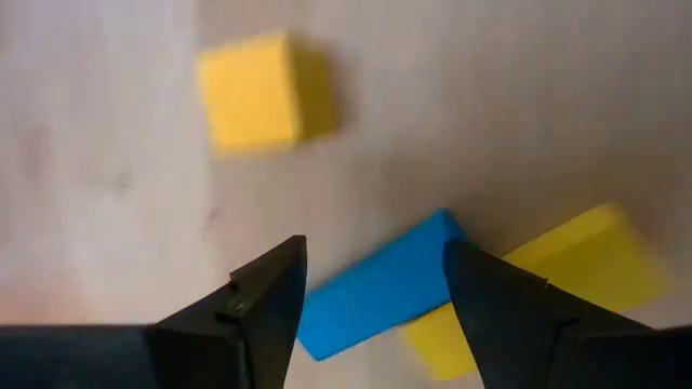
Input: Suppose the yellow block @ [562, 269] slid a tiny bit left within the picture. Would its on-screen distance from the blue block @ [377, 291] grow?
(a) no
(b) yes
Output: a
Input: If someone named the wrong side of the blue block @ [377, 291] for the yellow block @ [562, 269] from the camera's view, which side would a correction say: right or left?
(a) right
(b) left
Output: a
